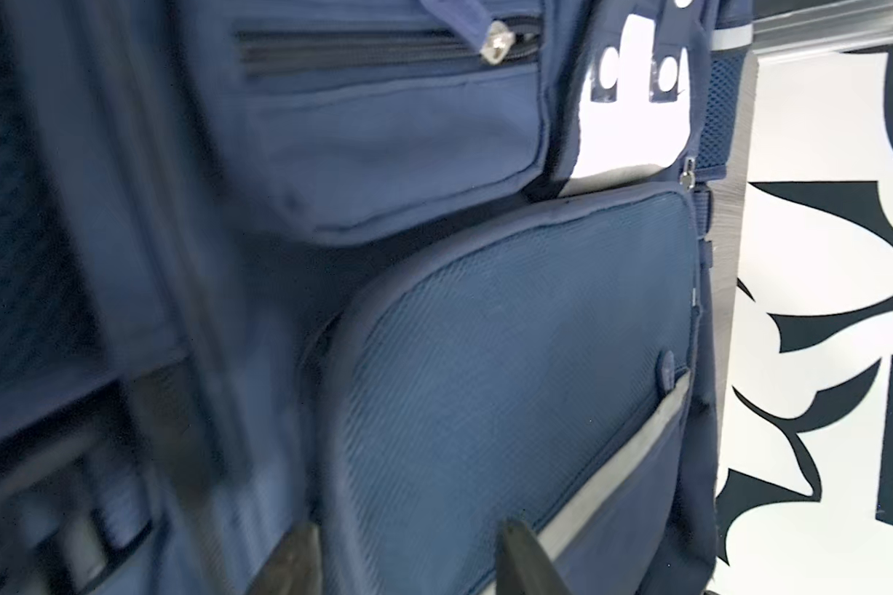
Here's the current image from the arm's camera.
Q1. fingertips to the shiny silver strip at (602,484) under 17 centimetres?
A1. yes

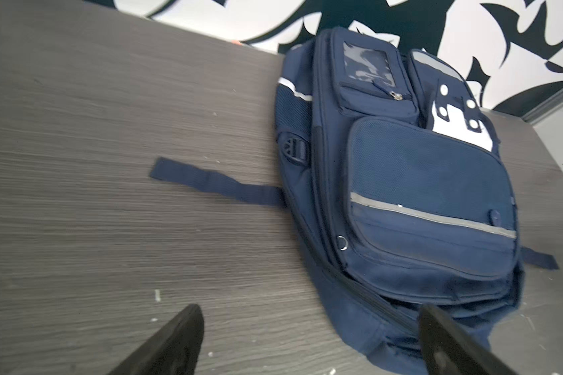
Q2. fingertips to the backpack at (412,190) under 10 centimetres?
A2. no

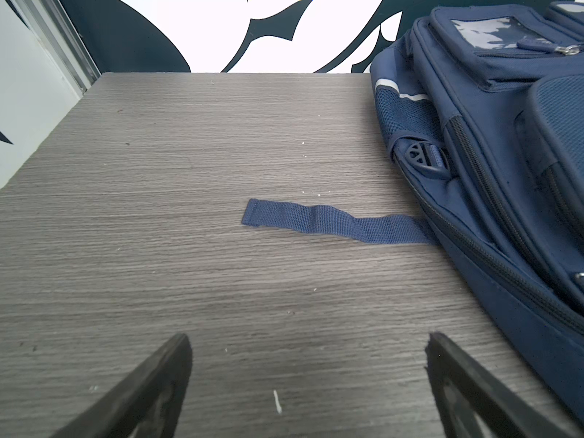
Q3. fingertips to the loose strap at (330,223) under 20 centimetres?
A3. yes

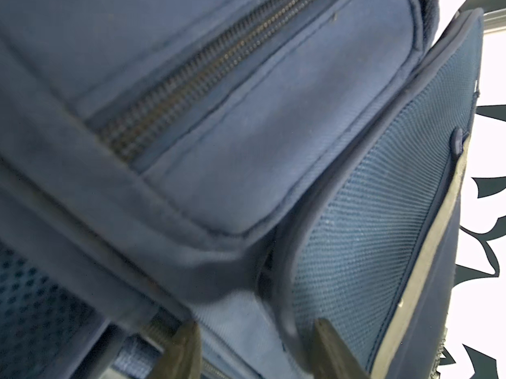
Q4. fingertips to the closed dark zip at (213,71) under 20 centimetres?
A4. yes

